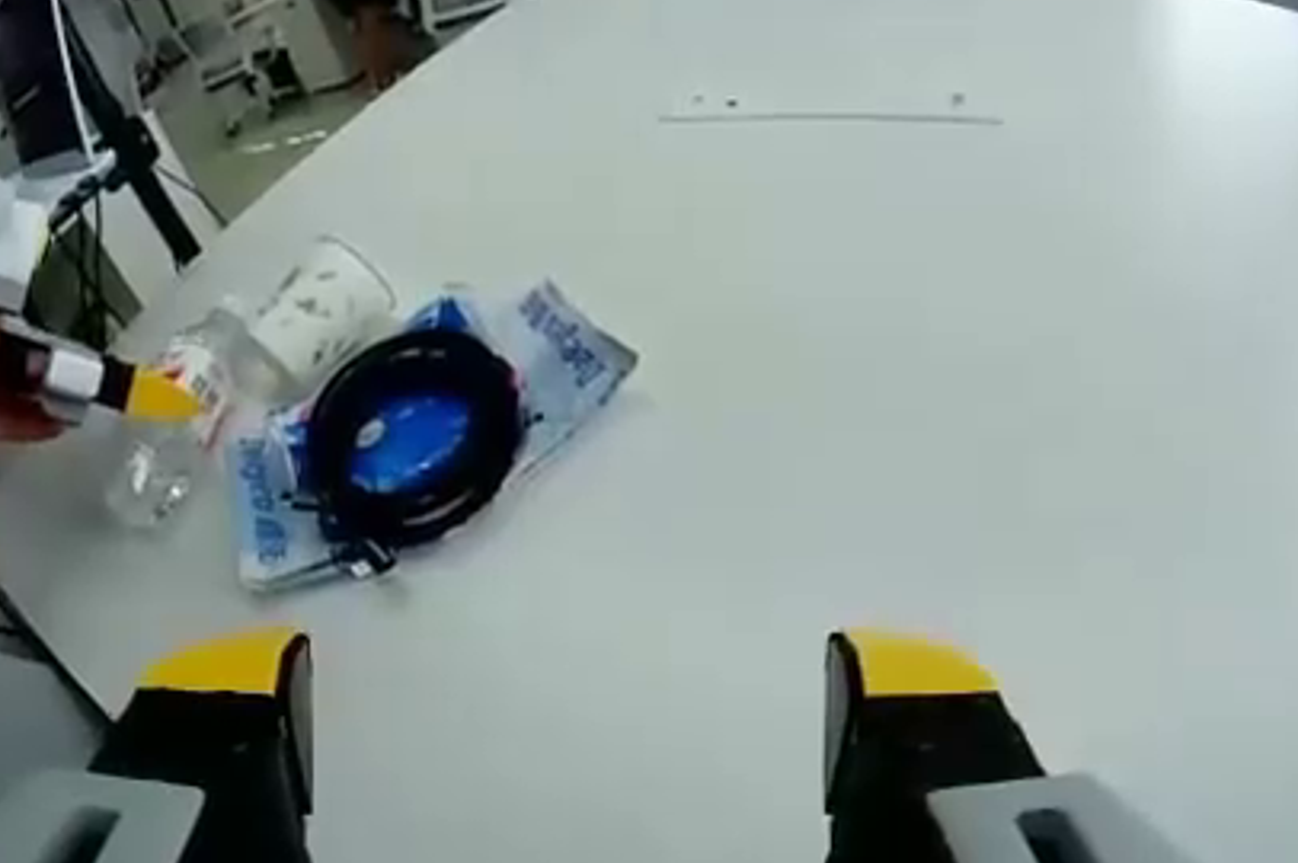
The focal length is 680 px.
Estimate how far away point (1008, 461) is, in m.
0.232
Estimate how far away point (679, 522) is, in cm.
26.7
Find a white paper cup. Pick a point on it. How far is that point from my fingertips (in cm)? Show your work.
Where the fingertips would meet: pixel (605, 614), depth ≈ 12.8 cm
White paper cup: pixel (330, 295), depth ≈ 38.9 cm
Forward = object depth - fingertip depth = 38.9 - 12.8 = 26.1 cm
Right of the fingertips ≈ -14.2 cm
Down from the fingertips ≈ -8.1 cm
Total distance = sqrt(forward^2 + right^2 + down^2) = sqrt(26.1^2 + (-14.2)^2 + (-8.1)^2) = 30.8 cm
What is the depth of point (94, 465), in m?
0.420
